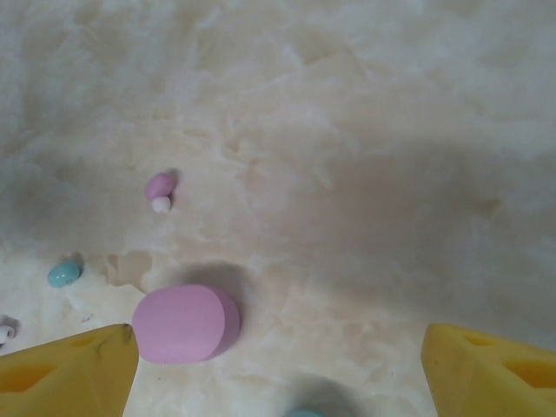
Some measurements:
Reading across the image the way English is read, which one comes earlier, the pink earbud seen at (160, 185) or the blue earbud seen at (63, 274)?
Answer:
the blue earbud
If this photo were turned upside down, which would then appear lower in it: the blue earbud seen at (63, 274) or the pink earbud seen at (160, 185)?
Answer:
the pink earbud
To wedge a folded napkin into the gap between the blue earbud seen at (63, 274) and the pink earbud seen at (160, 185), which side of the blue earbud seen at (63, 274) should it go against, from the camera's view: left or right?
Answer:
right
